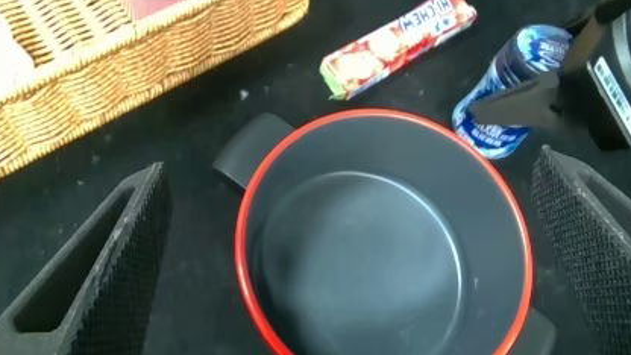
the red-pink candy stick measured width (millimetres):
31
the red-pink candy stick depth (millimetres):
339
